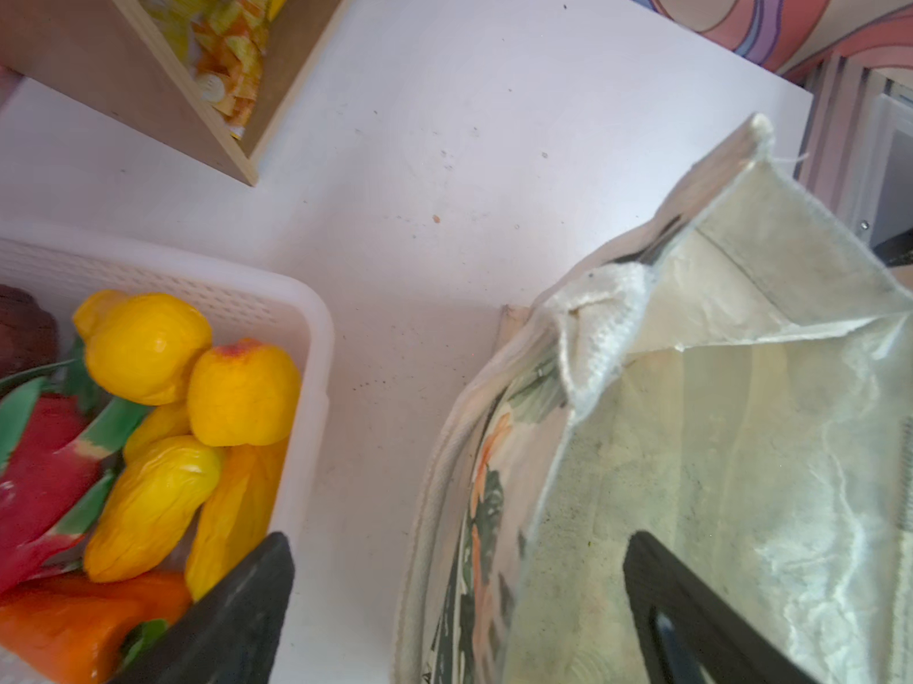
[INFO] TCP lateral offset to the dragon fruit @ x=9, y=482: Left: 10 inches.
